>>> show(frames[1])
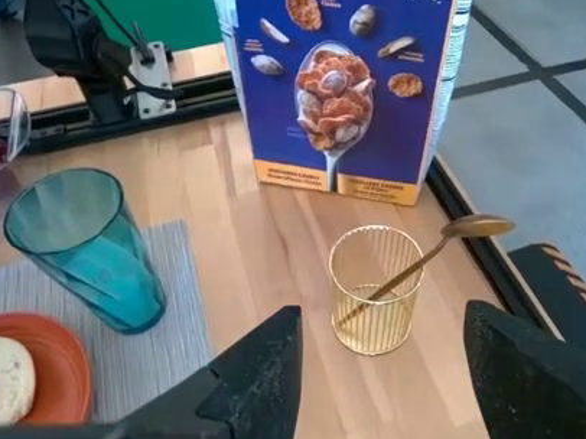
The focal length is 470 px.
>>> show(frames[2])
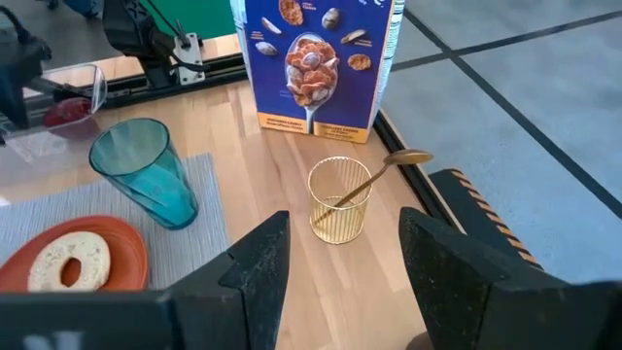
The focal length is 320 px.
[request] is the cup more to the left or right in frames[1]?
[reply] left
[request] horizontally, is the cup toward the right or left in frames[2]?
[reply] left
